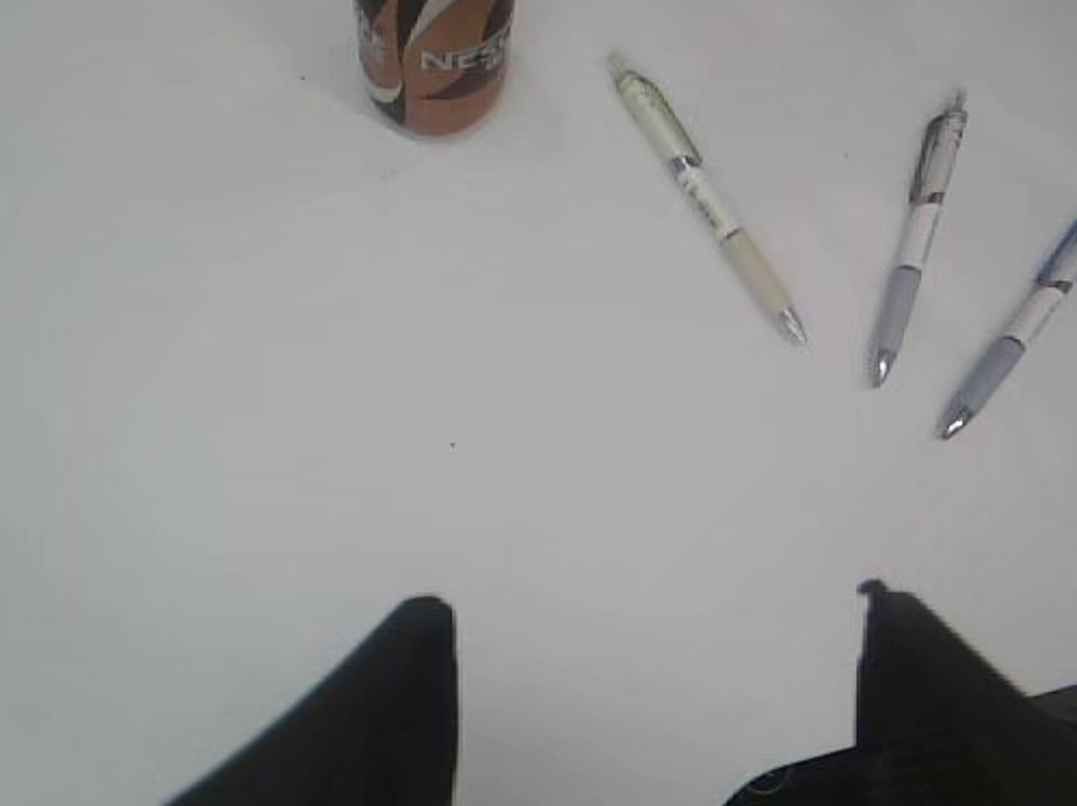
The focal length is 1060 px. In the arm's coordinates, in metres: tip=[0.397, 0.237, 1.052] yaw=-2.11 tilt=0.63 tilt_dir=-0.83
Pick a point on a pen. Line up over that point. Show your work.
Pen: at (652, 113)
Where the gripper would land: (487, 649)
Error right in the image: about 0.060 m
Error up in the image: about 0.223 m
Image right, in the arm's axes = (cos(yaw), sin(yaw)) = (cos(-2.11), sin(-2.11)) = (-0.513, -0.858)
Image up, in the arm's axes = (-sin(yaw), cos(yaw)) = (0.858, -0.513)
Move = error right * image right + error up * image up = 0.060 * (-0.513, -0.858) + 0.223 * (0.858, -0.513) = (0.161, -0.166) m
Goal = tip + move = (0.397, 0.237) + (0.161, -0.166) = (0.558, 0.071) m
Length of the move = sqrt(0.161^2 + (-0.166)^2) = 0.231 m
Lined up to begin with (within 0.02 m)? 0.231 >= 0.02, so no
